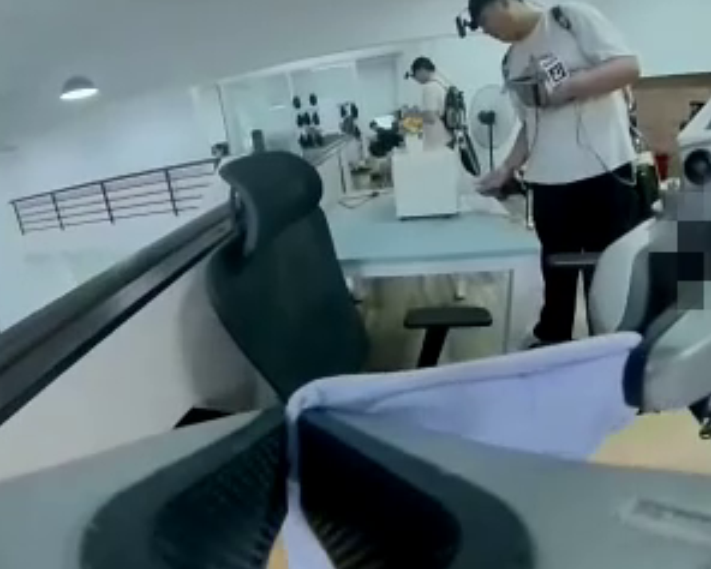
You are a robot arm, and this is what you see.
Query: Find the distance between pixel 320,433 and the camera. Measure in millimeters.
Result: 101 mm from the camera.
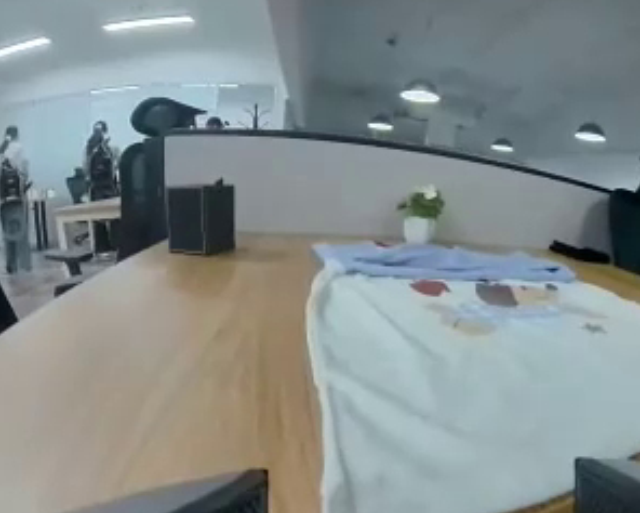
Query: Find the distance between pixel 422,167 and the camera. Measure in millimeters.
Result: 836 mm from the camera.
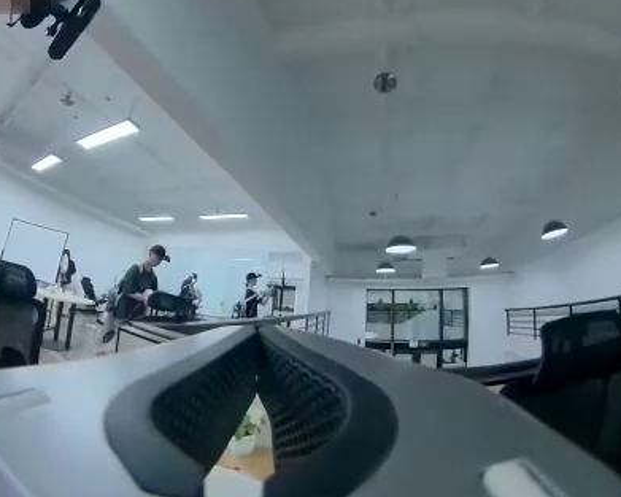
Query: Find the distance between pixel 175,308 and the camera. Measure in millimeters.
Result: 1366 mm from the camera.
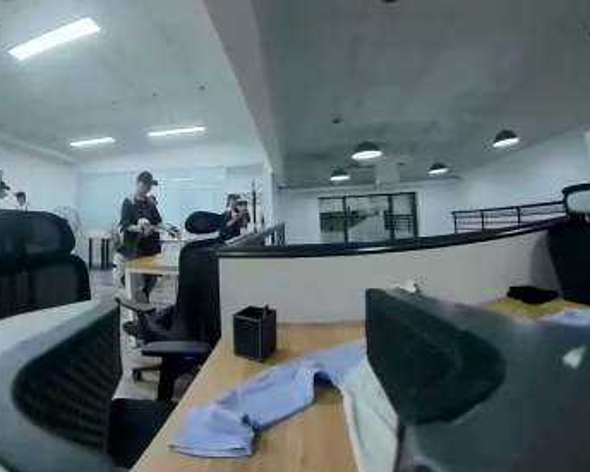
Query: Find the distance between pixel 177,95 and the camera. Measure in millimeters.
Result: 4067 mm from the camera.
